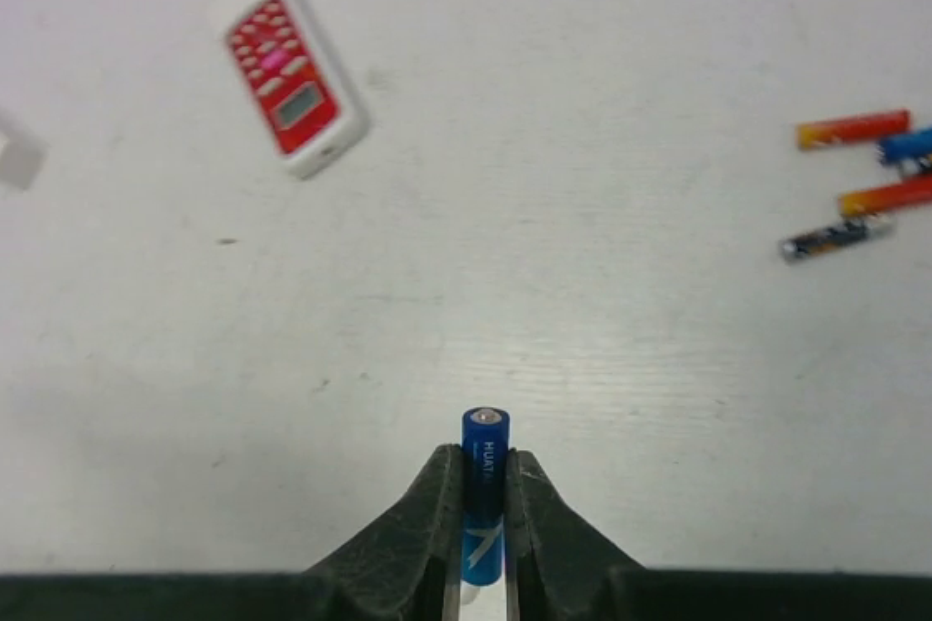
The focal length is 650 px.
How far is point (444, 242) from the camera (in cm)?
34.3
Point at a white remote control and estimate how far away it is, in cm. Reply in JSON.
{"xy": [295, 80], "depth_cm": 37.2}
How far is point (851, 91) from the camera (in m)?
0.284
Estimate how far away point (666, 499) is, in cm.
29.1
